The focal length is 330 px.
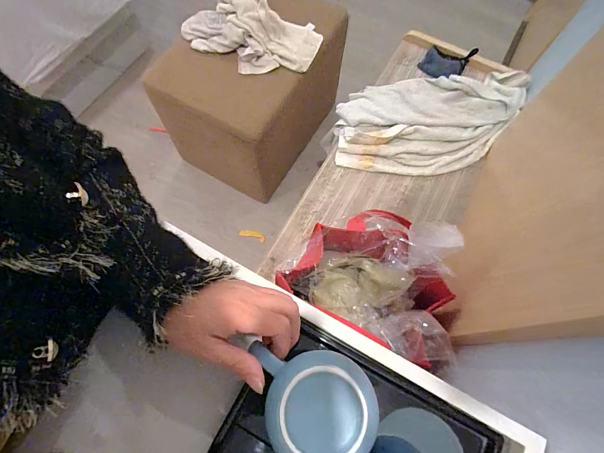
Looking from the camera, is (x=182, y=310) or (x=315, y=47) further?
(x=315, y=47)

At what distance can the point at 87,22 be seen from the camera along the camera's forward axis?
1228 mm

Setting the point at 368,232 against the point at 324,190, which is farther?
the point at 324,190

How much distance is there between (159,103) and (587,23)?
1.297 meters

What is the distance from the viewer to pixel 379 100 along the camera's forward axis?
921mm

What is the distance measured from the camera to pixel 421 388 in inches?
11.69

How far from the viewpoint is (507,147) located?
85.0 centimetres

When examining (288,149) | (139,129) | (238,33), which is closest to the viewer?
(238,33)

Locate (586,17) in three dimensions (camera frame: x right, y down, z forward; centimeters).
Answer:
(80.8, -59.5, 95.0)

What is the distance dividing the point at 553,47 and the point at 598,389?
1.180 m

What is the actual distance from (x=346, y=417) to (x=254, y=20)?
110.5 centimetres

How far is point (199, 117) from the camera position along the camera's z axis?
39.11 inches

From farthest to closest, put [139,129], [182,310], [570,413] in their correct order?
[139,129], [570,413], [182,310]

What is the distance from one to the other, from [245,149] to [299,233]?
14.13 inches

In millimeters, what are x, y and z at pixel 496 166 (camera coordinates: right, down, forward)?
(510, -157, 877)

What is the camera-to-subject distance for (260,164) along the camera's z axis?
1105mm

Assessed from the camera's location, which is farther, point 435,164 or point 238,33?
point 238,33

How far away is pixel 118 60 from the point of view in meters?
1.471

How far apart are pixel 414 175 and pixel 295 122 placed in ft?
1.575

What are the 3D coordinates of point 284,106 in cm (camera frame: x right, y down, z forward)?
(-5.9, -39.3, 109.8)

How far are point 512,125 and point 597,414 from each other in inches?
29.77

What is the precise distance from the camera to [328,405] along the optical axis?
0.230 m

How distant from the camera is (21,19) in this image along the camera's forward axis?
1.195 meters
